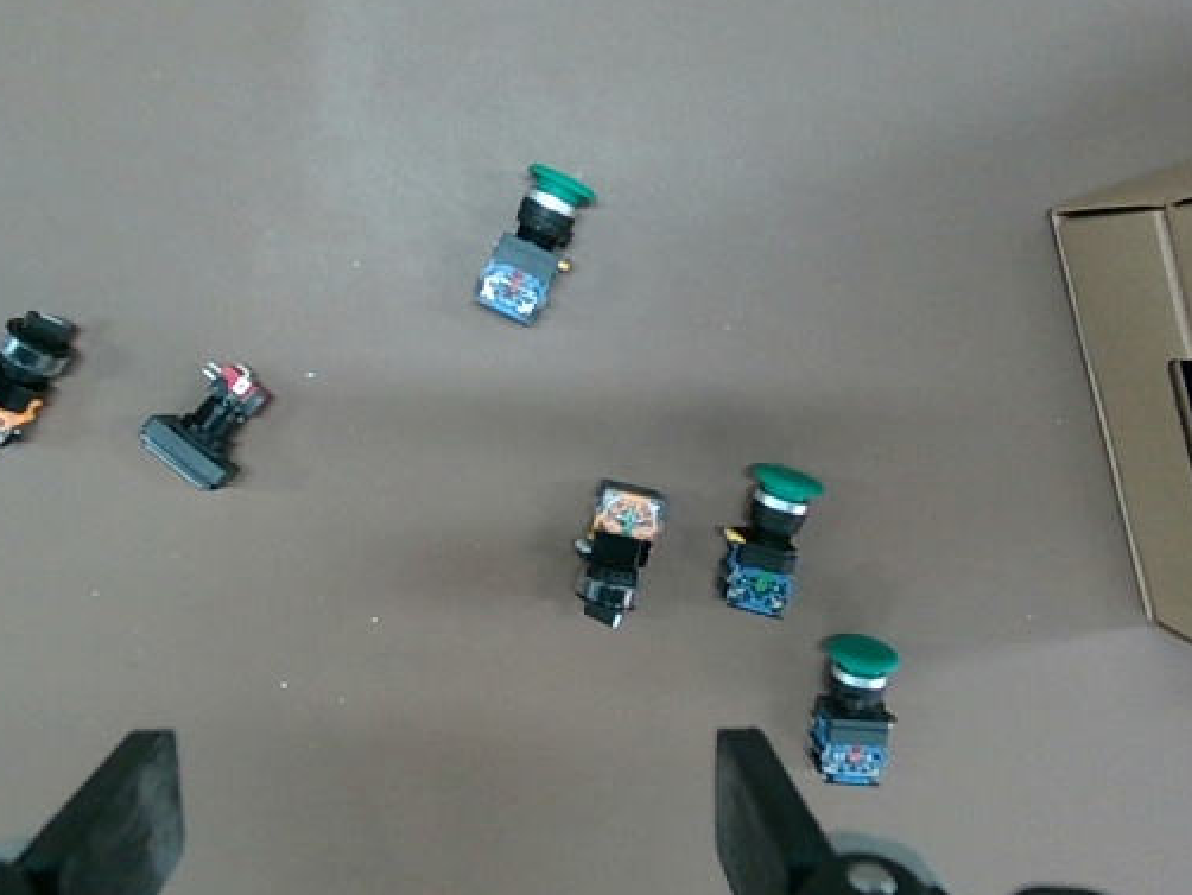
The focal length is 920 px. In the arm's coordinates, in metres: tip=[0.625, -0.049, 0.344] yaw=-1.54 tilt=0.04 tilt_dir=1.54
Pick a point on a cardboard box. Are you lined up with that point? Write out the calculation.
Cardboard box: pixel (1174, 404)
Where the gripper would land: (504, 463)
Offset right in the picture ~ 0.326 m
Offset up in the picture ~ 0.035 m
Picture right, in the arm's axes = (cos(yaw), sin(yaw)) = (cos(-1.54), sin(-1.54)) = (0.031, -1.000)
Picture up, in the arm's axes = (-sin(yaw), cos(yaw)) = (1.000, 0.031)
Move = offset right * picture right + offset up * picture up = 0.326 * (0.031, -1.000) + 0.035 * (1.000, 0.031) = (0.045, -0.325) m
Target = tip + move = (0.625, -0.049) + (0.045, -0.325) = (0.670, -0.374) m
Length of the move = sqrt(0.045**2 + (-0.325)**2) = 0.328 m
Lined up (within 0.02 m)? 0.328 >= 0.02, so no
